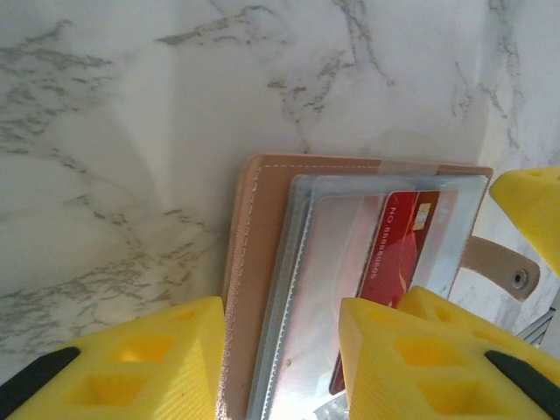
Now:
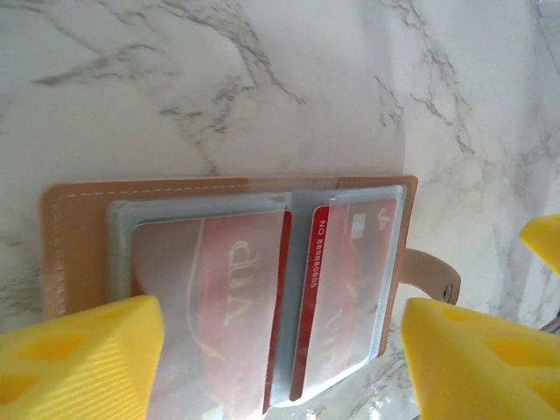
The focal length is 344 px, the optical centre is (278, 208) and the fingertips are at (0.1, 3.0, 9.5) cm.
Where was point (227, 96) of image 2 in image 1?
[330, 72]
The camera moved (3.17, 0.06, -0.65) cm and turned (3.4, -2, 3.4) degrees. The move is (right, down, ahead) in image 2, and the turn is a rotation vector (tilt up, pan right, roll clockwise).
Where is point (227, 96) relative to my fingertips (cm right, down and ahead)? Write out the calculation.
In image 1: (330, 72)
Lens distortion: small
With the camera's turn undone = (330, 72) rotated by (-3.4, 2, -3.4) degrees = (334, 91)
Disparity in x = 334 - 227 = 107 px
Pixels from centre = 334 - 278 = 56 px
Depth = (focal length * move right - pixels from centre * move ahead) / disparity = (344 * 3.17 - 56 * (-0.65)) / 107 = (1090.48 - (-36.4)) / 107 = 1126.88 / 107 = 10.5 cm
Right of the camera = (x - centre x) * depth / focal length = (227 - 278) * 10.5 / 344 = -1.6 cm
Down from the camera = (y - centre y) * depth / focal length = (96 - 208) * 10.5 / 344 = -3.4 cm
From the fingertips = (right, down, depth) - fingertips = (-1.6, -3.4, 10.5) - (0.1, 3.0, 9.5) = (-1.7, -6.4, 1.0) cm
If I closed now, would that point be between the fingertips? no
